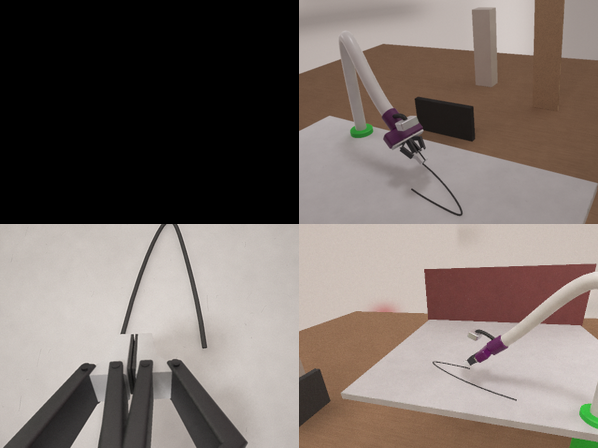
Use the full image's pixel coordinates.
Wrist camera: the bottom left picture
distance point (249,280) and point (272,308)
Report lengths in millimetres. Digits only.
Answer: 41
am i right that point (216,387) is further from camera than point (196,258)
Answer: no
Give me the depth of point (202,264). Report lengths in millimetres. Digits only.
Answer: 207
dist point (202,264) to point (52,366)? Report lengths in millimetres. Digits only.
Answer: 216
